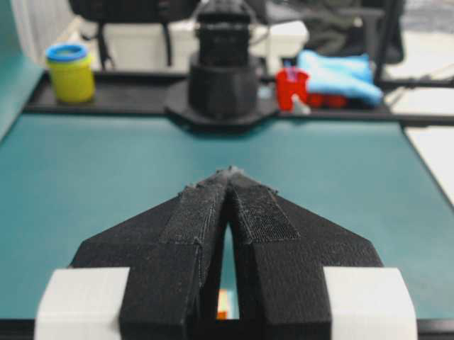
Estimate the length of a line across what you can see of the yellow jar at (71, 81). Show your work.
Physical size ≈ 11.2 cm
Edge pixels: (66, 42), (74, 103)
Size in the image = √((74 - 66)² + (103 - 42)²) = 62 px
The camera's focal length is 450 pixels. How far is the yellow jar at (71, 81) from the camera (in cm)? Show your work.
Depth = focal length × physical size / size in the image = 450 × 11.2 / 62 = 81.3 cm
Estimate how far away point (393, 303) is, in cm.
6.0
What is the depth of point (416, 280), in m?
0.483
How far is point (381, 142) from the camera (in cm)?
72.5
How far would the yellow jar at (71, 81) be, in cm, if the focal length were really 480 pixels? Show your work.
Depth = focal length × physical size / size in the image = 480 × 11.2 / 62 = 86.7 cm
